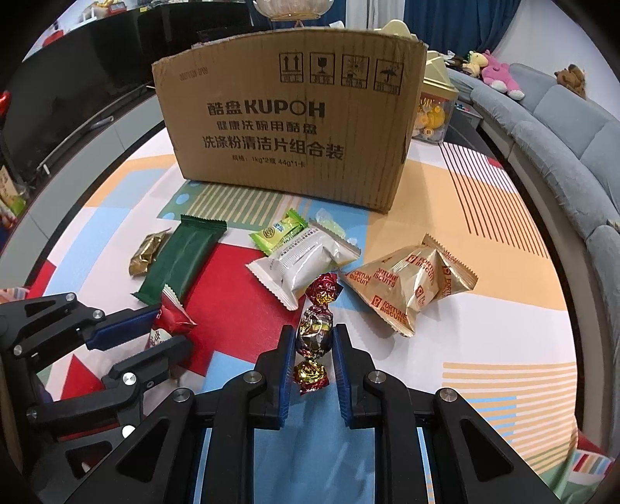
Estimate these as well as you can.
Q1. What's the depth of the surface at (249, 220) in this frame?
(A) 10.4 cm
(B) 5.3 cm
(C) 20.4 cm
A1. C

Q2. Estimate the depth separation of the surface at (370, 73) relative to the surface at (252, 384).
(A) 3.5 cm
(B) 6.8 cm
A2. A

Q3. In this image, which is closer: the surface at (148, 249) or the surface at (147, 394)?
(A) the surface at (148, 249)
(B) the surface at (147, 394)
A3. B

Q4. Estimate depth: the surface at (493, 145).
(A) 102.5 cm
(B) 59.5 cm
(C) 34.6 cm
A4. A

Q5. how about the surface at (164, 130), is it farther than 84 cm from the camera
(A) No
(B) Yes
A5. A

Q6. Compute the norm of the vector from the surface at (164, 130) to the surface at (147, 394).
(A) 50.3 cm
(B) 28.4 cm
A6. A

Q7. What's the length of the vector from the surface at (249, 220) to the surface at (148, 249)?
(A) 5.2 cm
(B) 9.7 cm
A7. B

